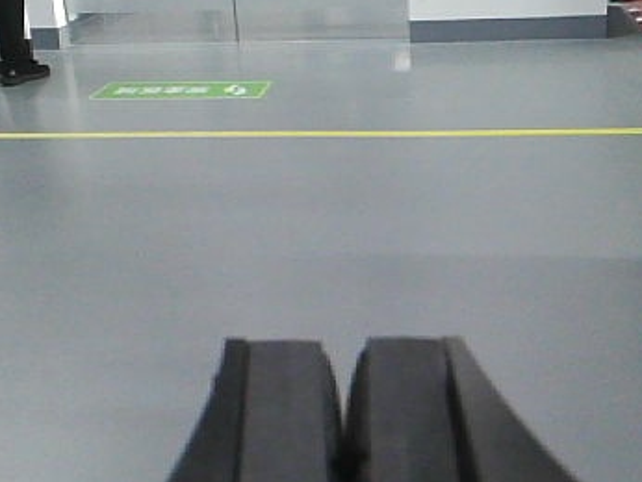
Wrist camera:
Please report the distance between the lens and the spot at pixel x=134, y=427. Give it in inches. 67.4 inches
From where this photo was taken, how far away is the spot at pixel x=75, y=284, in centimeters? 223.6 centimeters
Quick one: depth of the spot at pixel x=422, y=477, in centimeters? 9.3 centimeters
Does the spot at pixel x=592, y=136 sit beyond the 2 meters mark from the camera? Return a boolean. true
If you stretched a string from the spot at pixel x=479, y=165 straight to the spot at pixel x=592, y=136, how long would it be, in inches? 17.7 inches
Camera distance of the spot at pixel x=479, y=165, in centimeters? 278.2 centimeters
